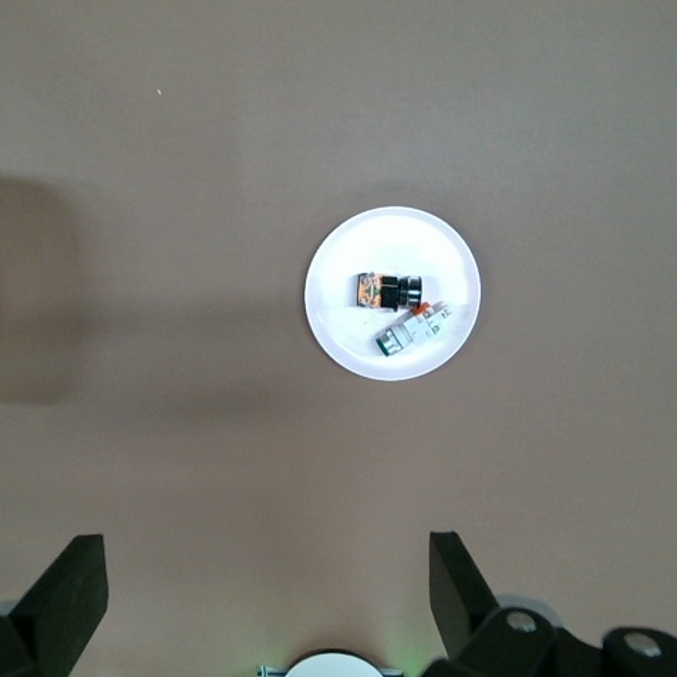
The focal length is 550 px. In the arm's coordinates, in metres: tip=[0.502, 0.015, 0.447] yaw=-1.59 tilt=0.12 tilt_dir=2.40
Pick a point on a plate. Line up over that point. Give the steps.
Plate: at (336, 306)
Where the gripper would land: (320, 316)
Gap right in the picture ≈ 0.017 m
Gap up in the picture ≈ 0.009 m
Picture right, in the arm's axes = (cos(yaw), sin(yaw)) = (cos(-1.59), sin(-1.59)) = (-0.019, -1.000)
Picture up, in the arm's axes = (-sin(yaw), cos(yaw)) = (1.000, -0.019)
Move = gap right × picture right + gap up × picture up = 0.017 × (-0.019, -1.000) + 0.009 × (1.000, -0.019) = (0.009, -0.017) m
Goal = tip + move = (0.502, 0.015) + (0.009, -0.017) = (0.511, -0.002) m
Length of the move = √(0.009² + (-0.017)²) = 0.019 m
Lined up before moving (within 0.02 m)? 0.019 < 0.02, so yes
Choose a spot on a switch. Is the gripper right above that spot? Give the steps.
Switch: at (387, 290)
Where the gripper would land: (320, 316)
Gap right in the picture ≈ 0.070 m
Gap up in the picture ≈ 0.028 m
Picture right, in the arm's axes = (cos(yaw), sin(yaw)) = (cos(-1.59), sin(-1.59)) = (-0.019, -1.000)
Picture up, in the arm's axes = (-sin(yaw), cos(yaw)) = (1.000, -0.019)
Move = gap right × picture right + gap up × picture up = 0.070 × (-0.019, -1.000) + 0.028 × (1.000, -0.019) = (0.027, -0.071) m
Goal = tip + move = (0.502, 0.015) + (0.027, -0.071) = (0.529, -0.056) m
Length of the move = √(0.027² + (-0.071)²) = 0.076 m
Lined up (within 0.02 m)? 0.076 ≥ 0.02, so no
